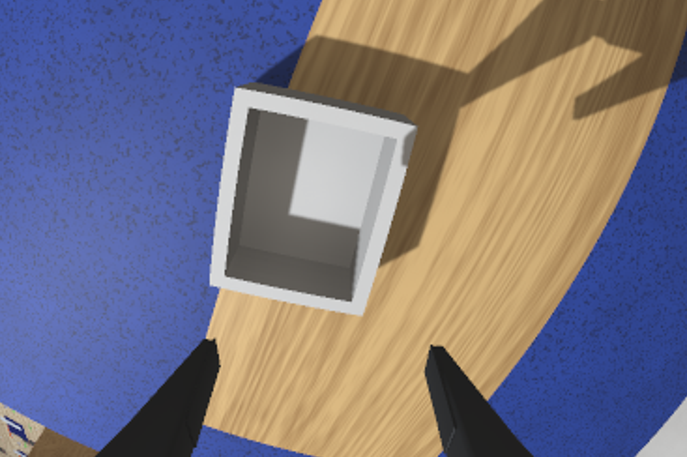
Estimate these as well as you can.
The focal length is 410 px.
<question>How far laterally do the gripper fingers have to travel to be aligned with the tray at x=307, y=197? Use a full sentence.</question>
<answer>I need to move sideways to line up with the tray, and the move is 1.0 centimetres left.</answer>
<question>Break down the path from the hand to the surface at x=109, y=117 into its three gripper-frame parts. Use a full sentence.</question>
<answer>The end effector reaches the surface at x=109, y=117 with its fingertips after moving 12.2 centimetres left, 5.6 centimetres up and 11.5 centimetres forward.</answer>
<question>Work out how far left or right the surface at x=175, y=223 is from the claw. Use a full sentence.</question>
<answer>I need to move sideways to line up with the surface at x=175, y=223, and the move is 8.8 centimetres left.</answer>
<question>If the hand keeps moving straight where it points, how far until the fingertips are level with the tray? Use a full sentence.</question>
<answer>The tray lies ahead of the gripper tips, along the gripper axis, by 10.9 centimetres.</answer>
